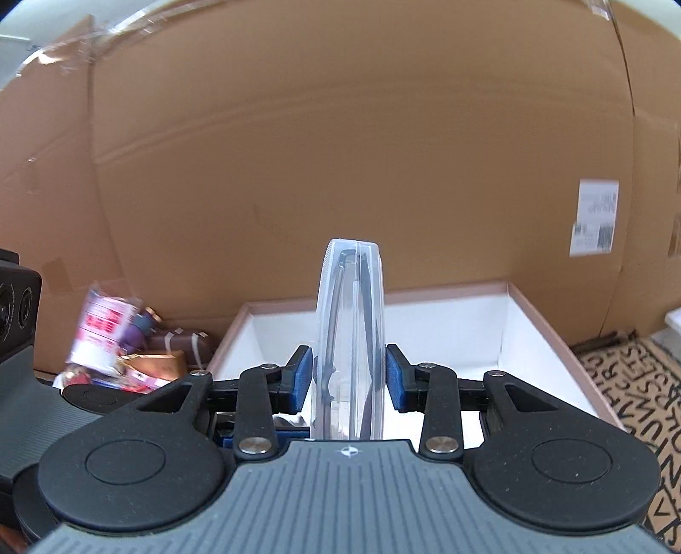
Prompt: If I'm looking through this camera, how far away is the empty white box at pixel x=463, y=327 (centimeters)? Reply in plain English.
Response: Depth: 35.2 centimetres.

Prompt: How far from the camera would you say the surface at x=221, y=114 is (centimeters)? Reply in plain English.
Response: Somewhere near 26.7 centimetres.

Prompt: Is the surface at x=310, y=308 at less than 15 centimetres from the camera? Reply YES or NO.
Response: NO

Prompt: What's farther from the viewpoint: the surface at x=196, y=191 or the surface at x=322, y=36? Reply in plain English.
Response: The surface at x=196, y=191 is further.

Prompt: Measure the straight-line distance from the surface at x=322, y=36 to the empty white box at pixel x=463, y=327. Report lengths in centimeters. Reply in plain English.
Response: That's roughly 34.6 centimetres.

